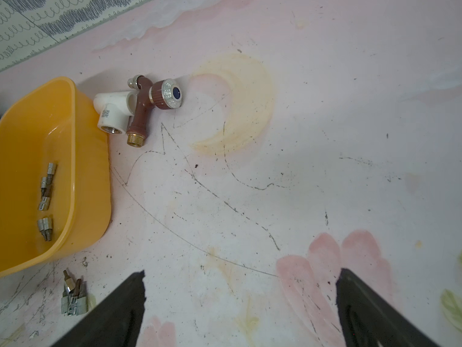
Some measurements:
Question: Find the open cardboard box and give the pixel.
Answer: I can't see the open cardboard box here.

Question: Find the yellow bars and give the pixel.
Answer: I don't see any yellow bars in this image.

Question: Point to the box.
Answer: (91,164)

